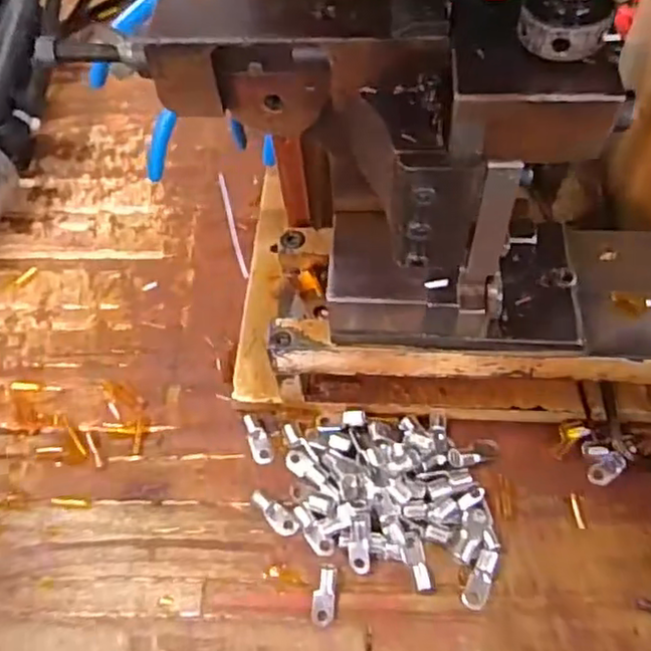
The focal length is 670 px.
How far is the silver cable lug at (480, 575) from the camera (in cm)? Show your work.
Edges: (492, 550), (469, 609)
Real size ≈ 3.5 cm
Apparent size = sqrt((492 - 469)^2 + (609 - 550)^2) = 63 px
Distance = focal length * real size / apparent size = 670 * 3.5 / 63 = 37.2 cm
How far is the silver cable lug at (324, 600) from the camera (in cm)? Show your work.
Edges: (326, 566), (322, 627)
Real size ≈ 3.4 cm
Apparent size = sqrt((326 - 322)^2 + (627 - 566)^2) = 61 px
Distance = focal length * real size / apparent size = 670 * 3.4 / 61 = 37.3 cm
